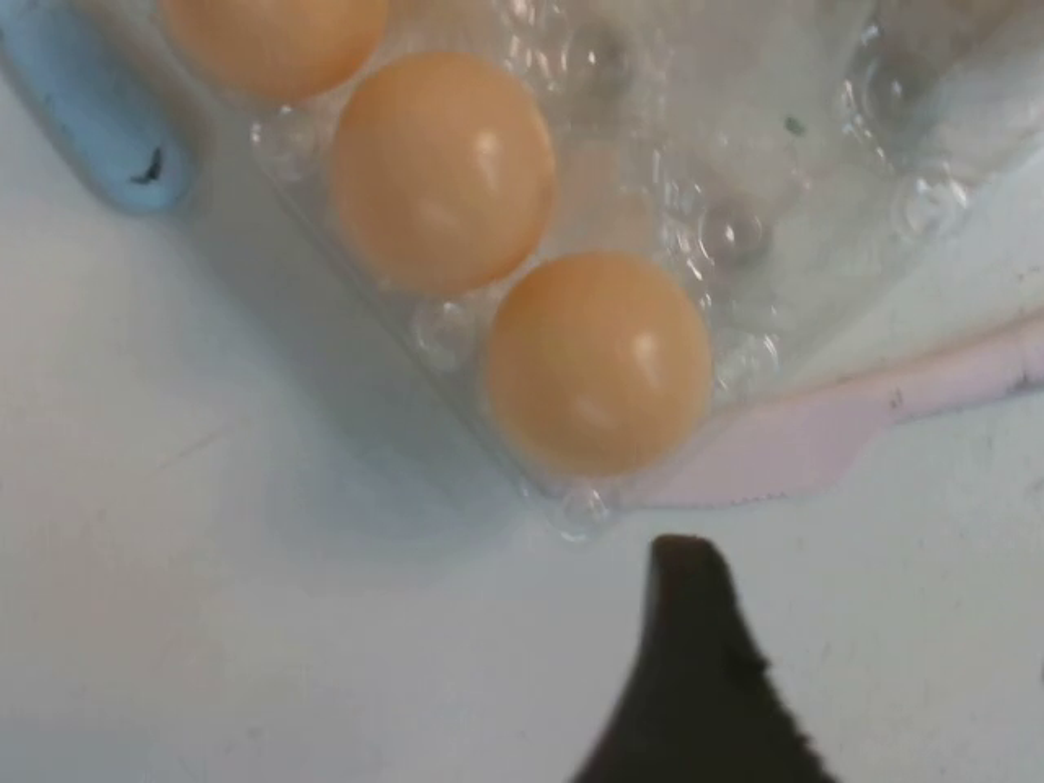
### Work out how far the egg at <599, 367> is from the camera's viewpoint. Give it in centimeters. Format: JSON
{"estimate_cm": 16.3}

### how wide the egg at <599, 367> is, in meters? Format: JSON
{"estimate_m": 0.040}

